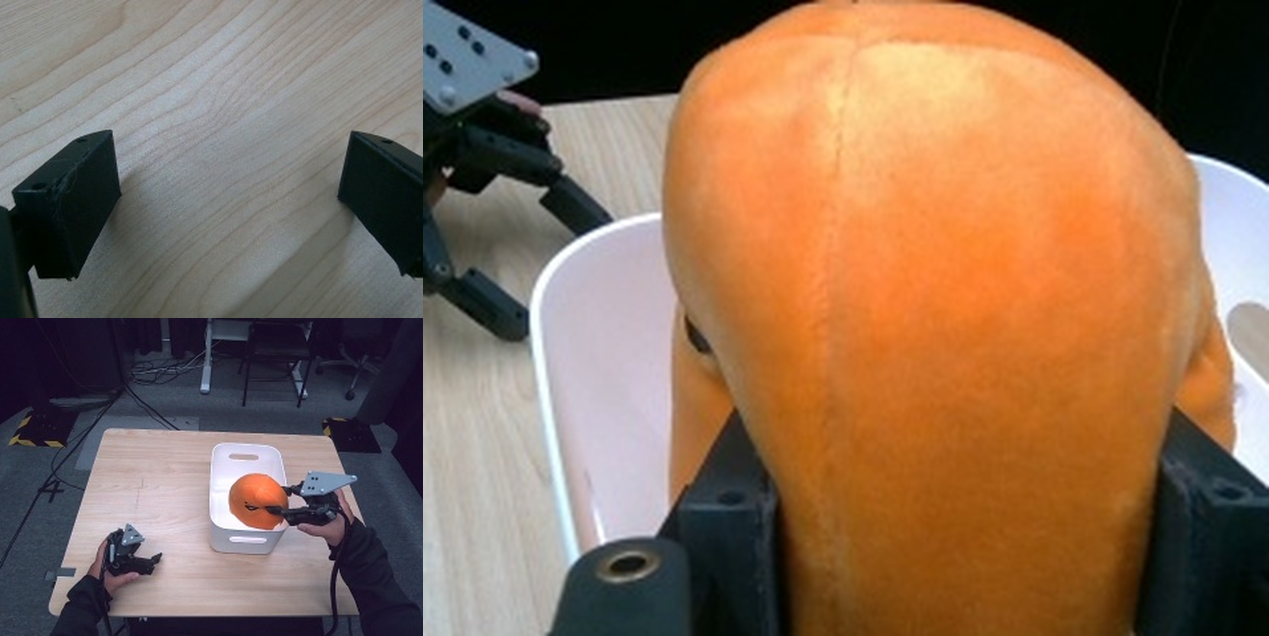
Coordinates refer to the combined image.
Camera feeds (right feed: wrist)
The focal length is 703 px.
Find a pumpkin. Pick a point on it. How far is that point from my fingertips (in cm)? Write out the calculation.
Where the fingertips would meet: pixel (945, 440), depth: about 11.2 cm
Pumpkin: pixel (934, 369), depth: about 6.8 cm
Ahead = object depth - fingertip depth = 6.8 - 11.2 = -4.4 cm
Right of the fingertips: about -0.5 cm
Down from the fingertips: about -1.0 cm
Total distance = sqrt(ahead^2 + right^2 + down^2) = sqrt((-4.4)^2 + (-0.5)^2 + (-1.0)^2) = 4.5 cm
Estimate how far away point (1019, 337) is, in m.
0.068
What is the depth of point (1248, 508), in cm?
7.1
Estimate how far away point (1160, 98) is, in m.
1.287
